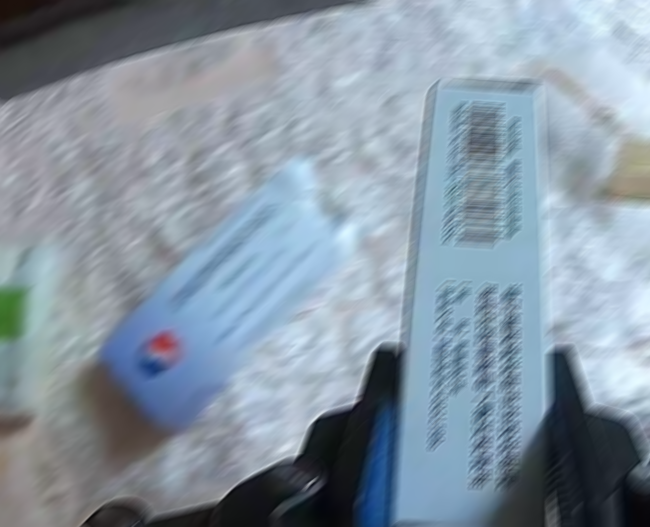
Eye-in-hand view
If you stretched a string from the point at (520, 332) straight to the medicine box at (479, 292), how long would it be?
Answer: 1.1cm
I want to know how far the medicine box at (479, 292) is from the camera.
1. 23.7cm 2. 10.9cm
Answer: 2
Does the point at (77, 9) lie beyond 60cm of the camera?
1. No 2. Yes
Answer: 2
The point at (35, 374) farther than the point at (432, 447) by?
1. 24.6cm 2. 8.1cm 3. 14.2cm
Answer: 3
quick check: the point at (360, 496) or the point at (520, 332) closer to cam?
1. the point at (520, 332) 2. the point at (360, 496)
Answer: 2
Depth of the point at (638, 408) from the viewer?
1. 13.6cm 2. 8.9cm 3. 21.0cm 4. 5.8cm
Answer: 3
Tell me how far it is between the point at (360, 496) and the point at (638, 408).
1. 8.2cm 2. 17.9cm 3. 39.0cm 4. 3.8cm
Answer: 2
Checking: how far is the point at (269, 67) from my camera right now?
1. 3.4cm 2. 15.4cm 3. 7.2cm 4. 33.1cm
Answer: 4
